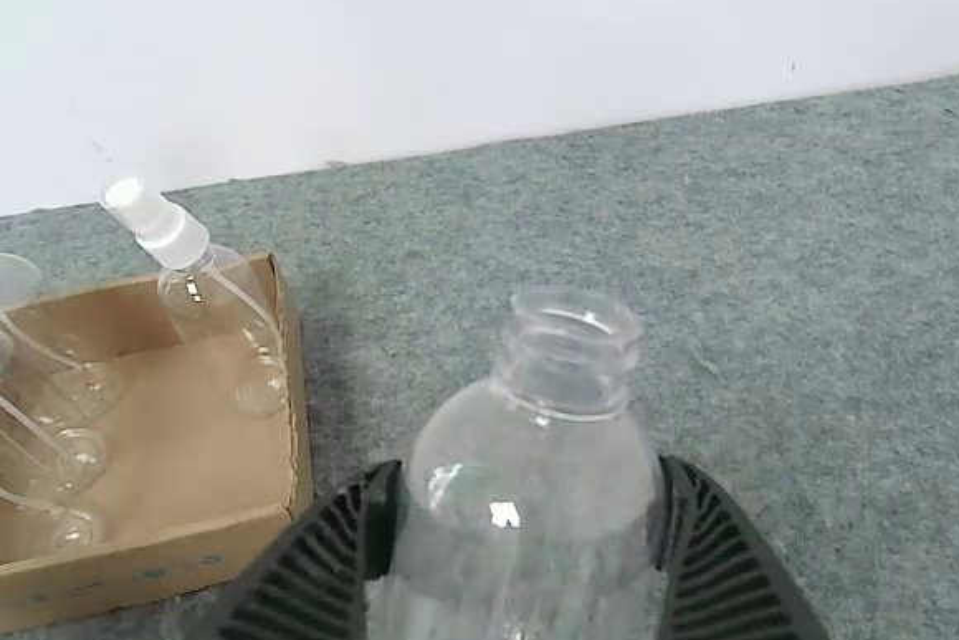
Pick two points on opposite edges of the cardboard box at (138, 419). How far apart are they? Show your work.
Actual size ≈ 16.2 cm
Endpoints: (112, 284), (172, 595)
Size in pixels = sqrt((172 - 112)^2 + (595 - 284)^2) = 317 px
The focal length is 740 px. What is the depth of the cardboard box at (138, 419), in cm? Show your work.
Distance from the camera = focal length * actual size / size in pixels = 740 * 16.2 / 317 = 37.8 cm
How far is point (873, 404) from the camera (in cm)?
38.2
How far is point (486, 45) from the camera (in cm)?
49.0
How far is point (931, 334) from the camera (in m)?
0.41
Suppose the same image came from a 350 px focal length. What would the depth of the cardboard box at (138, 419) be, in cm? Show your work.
Distance from the camera = focal length * actual size / size in pixels = 350 * 16.2 / 317 = 17.9 cm
